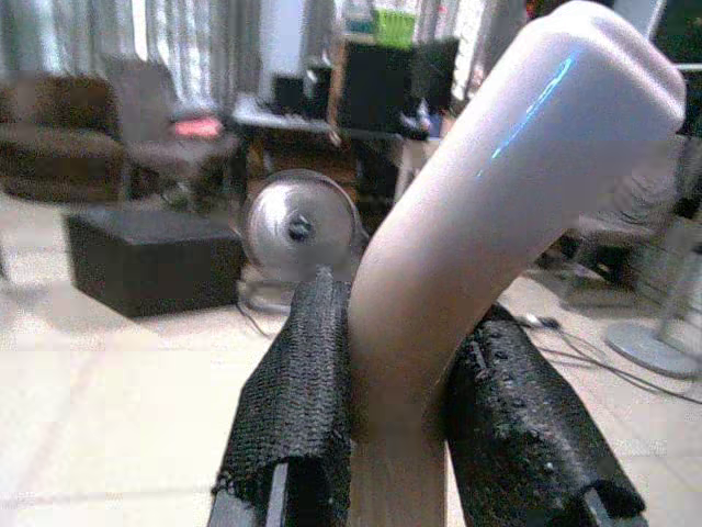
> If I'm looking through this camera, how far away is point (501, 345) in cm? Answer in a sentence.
The camera is 6.8 centimetres from point (501, 345).
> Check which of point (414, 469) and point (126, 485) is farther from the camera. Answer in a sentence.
Point (126, 485) is the more distant one.
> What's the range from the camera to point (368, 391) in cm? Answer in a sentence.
The camera is 7.4 centimetres from point (368, 391).
